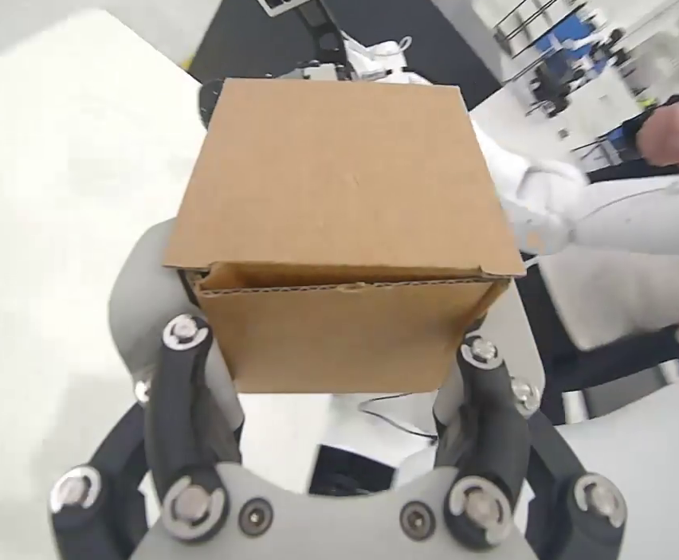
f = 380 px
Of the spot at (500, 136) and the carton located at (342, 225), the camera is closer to the carton located at (342, 225).
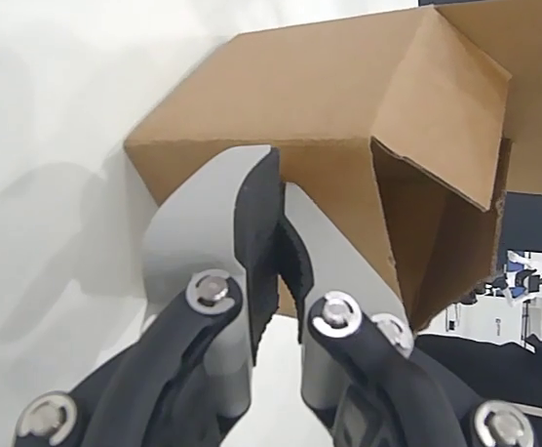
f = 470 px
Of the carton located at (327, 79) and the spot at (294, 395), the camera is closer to the carton located at (327, 79).
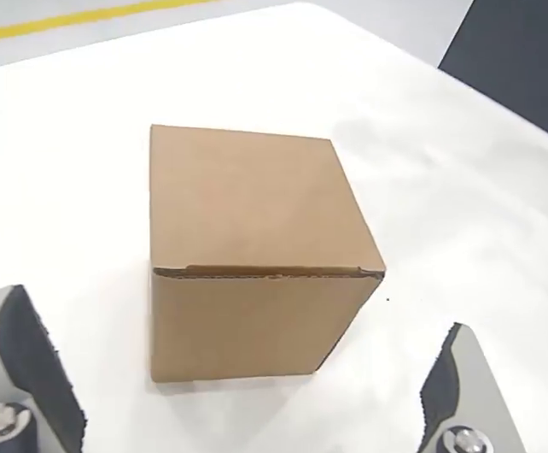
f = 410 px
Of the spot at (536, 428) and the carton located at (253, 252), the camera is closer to the carton located at (253, 252).
